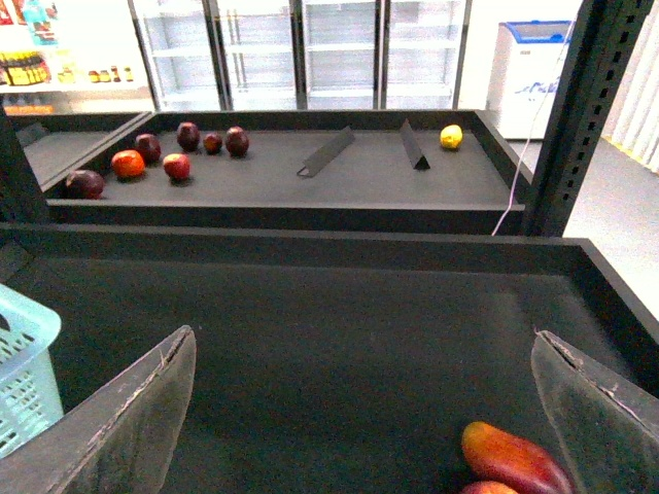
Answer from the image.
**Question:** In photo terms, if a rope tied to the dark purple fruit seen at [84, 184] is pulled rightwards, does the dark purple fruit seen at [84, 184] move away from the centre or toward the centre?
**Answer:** Toward the centre

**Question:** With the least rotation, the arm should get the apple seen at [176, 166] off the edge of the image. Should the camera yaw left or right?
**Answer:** Right

